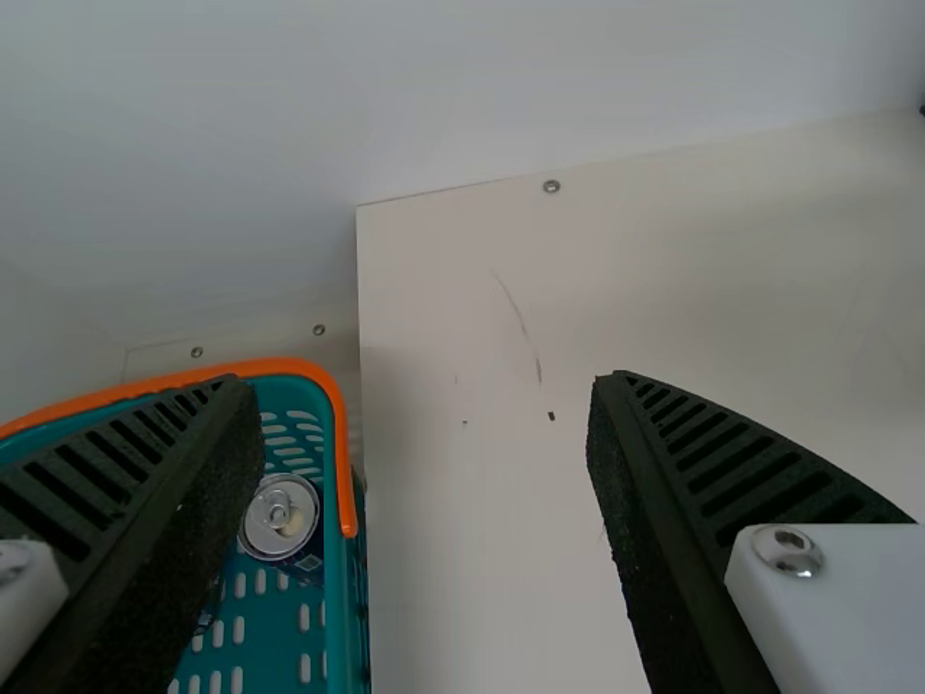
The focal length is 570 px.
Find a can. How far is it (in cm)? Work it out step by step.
Pixel: (281, 534)
Edge pixels: (281, 473), (281, 570)
Size in the image = 570 - 473 = 97 px
Actual size ~ 5.8 cm
Distance = focal length * actual size / size in the image = 570 * 5.8 / 97 = 34.1 cm
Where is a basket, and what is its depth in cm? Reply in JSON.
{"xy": [284, 636], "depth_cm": 45.2}
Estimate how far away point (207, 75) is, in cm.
37.5
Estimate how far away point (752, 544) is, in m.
0.068
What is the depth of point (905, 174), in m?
0.434
